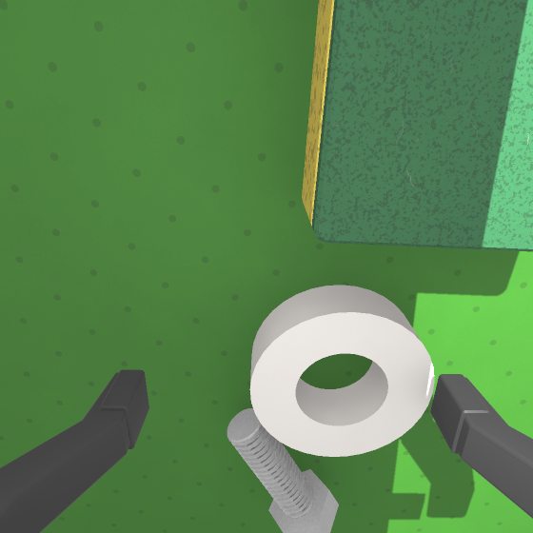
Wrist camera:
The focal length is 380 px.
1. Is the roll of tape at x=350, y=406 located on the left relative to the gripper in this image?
No
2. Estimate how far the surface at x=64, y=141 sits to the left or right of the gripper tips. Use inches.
Left by 2.7in
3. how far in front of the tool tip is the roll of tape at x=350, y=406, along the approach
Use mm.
Approximately 13mm
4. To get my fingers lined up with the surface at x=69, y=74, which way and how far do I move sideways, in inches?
Left by 2.5in
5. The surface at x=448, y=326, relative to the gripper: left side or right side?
Right
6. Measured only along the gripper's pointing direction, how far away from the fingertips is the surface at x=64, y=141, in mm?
Approximately 21mm
